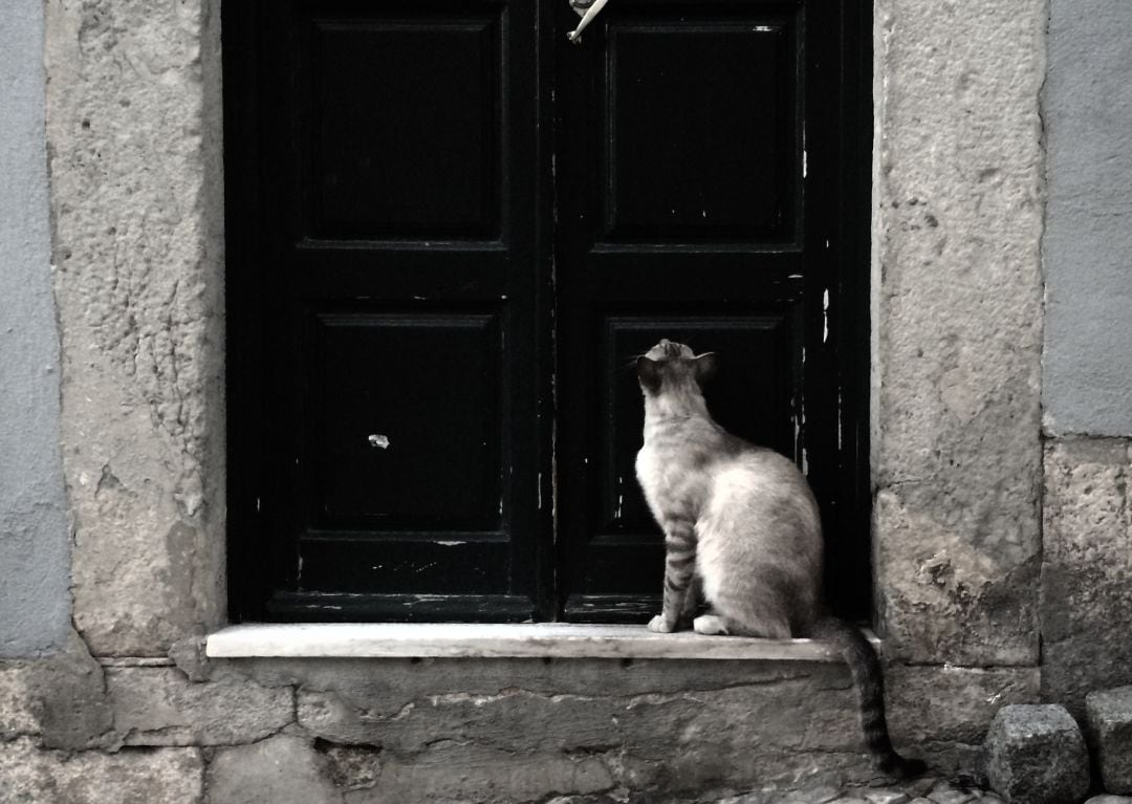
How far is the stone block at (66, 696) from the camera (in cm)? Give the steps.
Edge pixels: (70, 631), (93, 741)
Physical span ≈ 33.3 cm
Span in pixels = √((93 − 70)² + (741 − 631)²) = 112 px
Focal length ≈ 1270 px
Depth = focal length × physical span ÷ span in pixels = 1270 × 33.3 ÷ 112 = 377.6 cm
